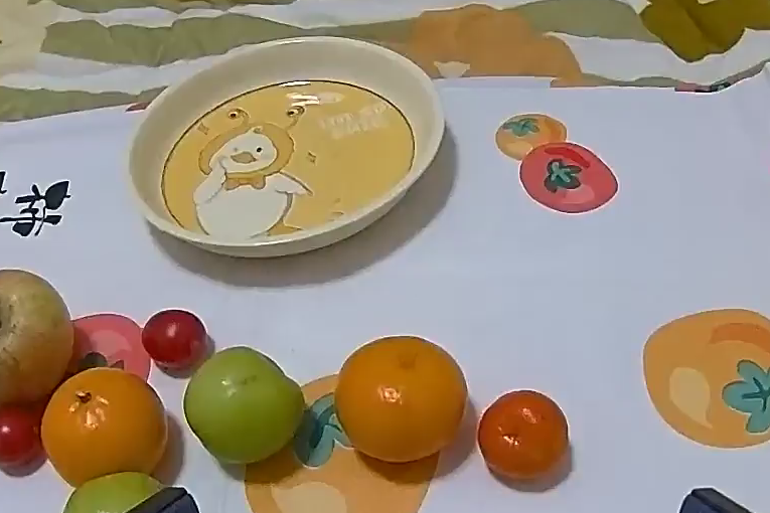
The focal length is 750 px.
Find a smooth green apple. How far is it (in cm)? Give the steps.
Location: (246, 404)
Edge pixels: (199, 366), (283, 446)
Size in pixels = √((283 − 199)² + (446 − 366)²) = 116 px
Real size ≈ 5.2 cm
Distance = focal length × real size ÷ size in pixels = 750 × 5.2 ÷ 116 = 33.6 cm
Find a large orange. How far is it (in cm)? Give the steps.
Location: (402, 391)
Edge pixels: (334, 399), (466, 399)
Size in pixels = 466 − 334 = 132 px
Real size ≈ 5.8 cm
Distance = focal length × real size ÷ size in pixels = 750 × 5.8 ÷ 132 = 33.0 cm
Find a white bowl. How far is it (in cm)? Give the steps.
Location: (334, 173)
Edge pixels: (130, 178), (442, 115)
Size in pixels = √((442 − 130)² + (178 − 115)²) = 318 px
Real size ≈ 19.7 cm
Distance = focal length × real size ÷ size in pixels = 750 × 19.7 ÷ 318 = 46.5 cm
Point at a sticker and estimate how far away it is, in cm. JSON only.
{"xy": [726, 377], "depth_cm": 36.3}
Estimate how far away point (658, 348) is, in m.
0.376
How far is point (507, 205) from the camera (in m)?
0.440
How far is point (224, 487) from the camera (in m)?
0.338
